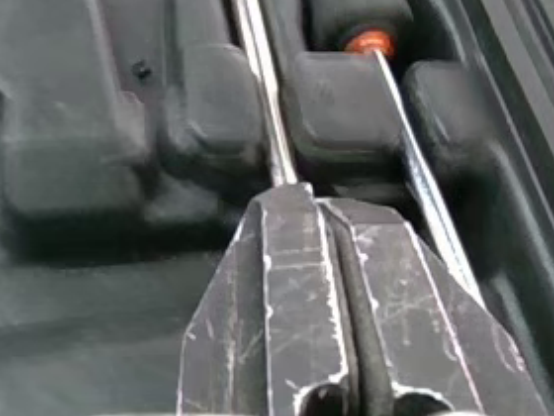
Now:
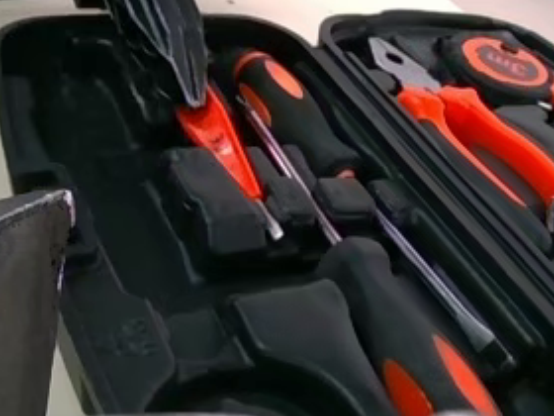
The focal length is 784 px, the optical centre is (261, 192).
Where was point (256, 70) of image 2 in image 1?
out of view
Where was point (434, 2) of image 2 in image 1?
out of view
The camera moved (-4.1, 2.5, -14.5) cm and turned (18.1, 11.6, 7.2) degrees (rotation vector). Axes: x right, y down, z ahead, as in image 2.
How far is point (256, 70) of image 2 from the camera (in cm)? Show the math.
Same point in image 1: out of view, so can't triangulate
Depth by eye ≈ 32.6 cm
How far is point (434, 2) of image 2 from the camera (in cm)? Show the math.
Same point in image 1: out of view, so can't triangulate
Depth by eye ≈ 51.7 cm
